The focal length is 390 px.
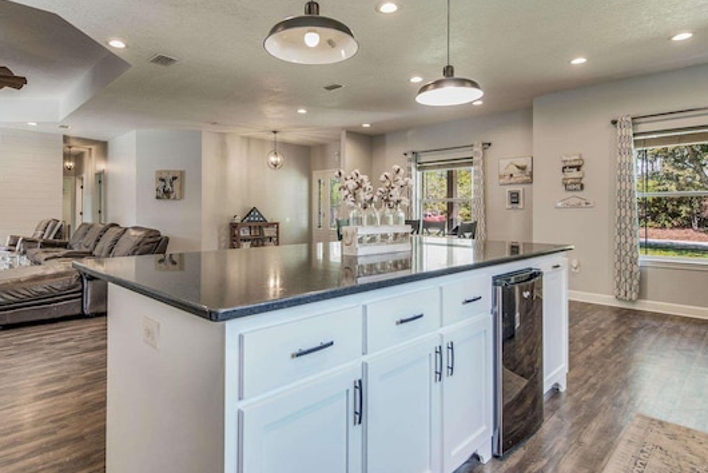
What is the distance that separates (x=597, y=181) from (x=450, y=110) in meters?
2.36

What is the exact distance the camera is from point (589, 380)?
2900 mm

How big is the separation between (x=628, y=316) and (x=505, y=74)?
311 cm

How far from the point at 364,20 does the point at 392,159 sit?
4.80 m

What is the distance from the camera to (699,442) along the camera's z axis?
2.10 m

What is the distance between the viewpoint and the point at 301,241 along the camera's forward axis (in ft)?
30.8

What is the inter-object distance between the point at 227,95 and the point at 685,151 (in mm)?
5705

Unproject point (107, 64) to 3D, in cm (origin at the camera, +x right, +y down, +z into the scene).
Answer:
(-308, -214, 475)

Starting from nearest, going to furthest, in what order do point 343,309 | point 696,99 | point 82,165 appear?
point 343,309
point 696,99
point 82,165

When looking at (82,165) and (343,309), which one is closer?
(343,309)

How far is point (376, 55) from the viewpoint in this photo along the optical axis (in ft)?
13.0

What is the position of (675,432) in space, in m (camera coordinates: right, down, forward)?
(1.71, 1.04, 2.21)

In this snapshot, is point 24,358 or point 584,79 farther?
point 584,79

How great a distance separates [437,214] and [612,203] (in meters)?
3.05

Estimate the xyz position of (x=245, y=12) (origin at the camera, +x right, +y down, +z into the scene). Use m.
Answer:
(-0.86, -1.77, 3.03)

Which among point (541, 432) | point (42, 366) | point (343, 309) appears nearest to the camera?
point (343, 309)

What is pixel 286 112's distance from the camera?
619 centimetres

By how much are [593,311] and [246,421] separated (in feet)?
16.1

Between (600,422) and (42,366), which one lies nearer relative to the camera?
(600,422)

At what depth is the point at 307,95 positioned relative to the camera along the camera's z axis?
5.32 m

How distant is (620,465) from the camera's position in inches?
75.8

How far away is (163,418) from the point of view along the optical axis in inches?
47.7

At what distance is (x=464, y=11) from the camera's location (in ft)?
10.2
